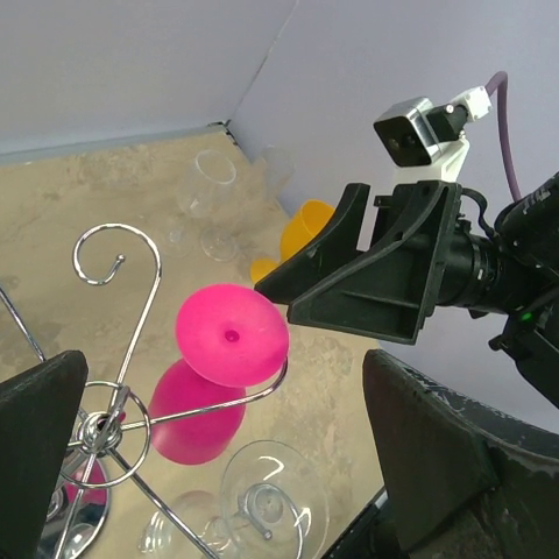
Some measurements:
Which way should I jog the tool to line it up with the rack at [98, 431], left or right?
(A) left
(B) right
(A) left
what's the forward distance to the rack from the fingertips along the gripper's pointing direction
(A) 31 millimeters
(B) 20 millimeters
(B) 20 millimeters
